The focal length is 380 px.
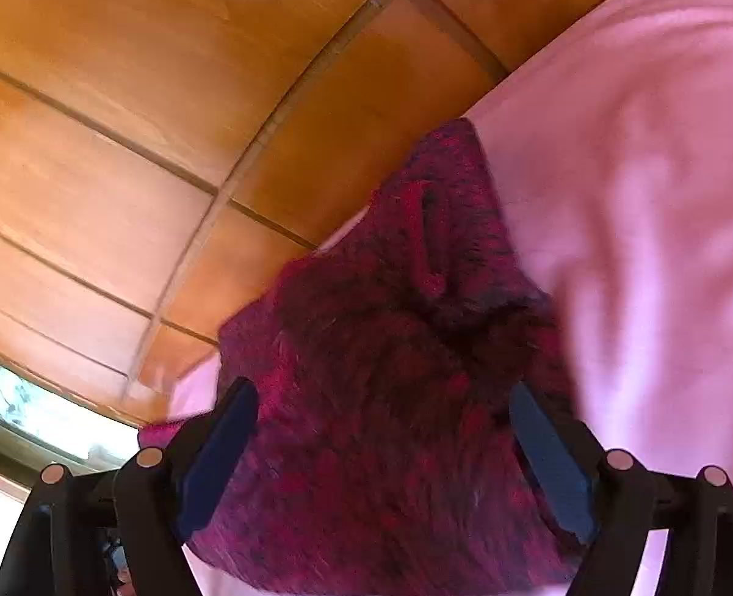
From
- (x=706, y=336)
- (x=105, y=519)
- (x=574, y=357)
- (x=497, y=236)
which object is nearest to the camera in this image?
(x=105, y=519)

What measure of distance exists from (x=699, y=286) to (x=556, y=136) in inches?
7.24

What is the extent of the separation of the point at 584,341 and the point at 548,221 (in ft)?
0.315

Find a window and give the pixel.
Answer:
(14, 414)

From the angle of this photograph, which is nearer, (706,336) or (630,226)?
(706,336)

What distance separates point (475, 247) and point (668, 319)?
0.438 ft

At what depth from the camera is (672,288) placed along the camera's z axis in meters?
0.130

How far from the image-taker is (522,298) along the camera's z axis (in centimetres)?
20.5

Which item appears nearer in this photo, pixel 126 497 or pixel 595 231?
pixel 126 497

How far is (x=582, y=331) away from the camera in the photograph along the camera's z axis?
17.0 centimetres

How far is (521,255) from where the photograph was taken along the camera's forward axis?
23.4cm

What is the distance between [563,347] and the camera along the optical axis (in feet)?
0.579

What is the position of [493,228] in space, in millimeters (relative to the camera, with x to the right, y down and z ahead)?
(84, -46, 239)

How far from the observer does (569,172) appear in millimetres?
227

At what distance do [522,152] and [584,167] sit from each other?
0.230 feet

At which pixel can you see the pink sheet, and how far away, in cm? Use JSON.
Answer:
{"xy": [686, 182], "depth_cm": 14.3}

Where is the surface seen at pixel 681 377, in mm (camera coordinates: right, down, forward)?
(125, 33, 110)

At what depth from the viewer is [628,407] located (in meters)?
0.126

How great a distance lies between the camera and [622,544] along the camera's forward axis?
4.9 cm
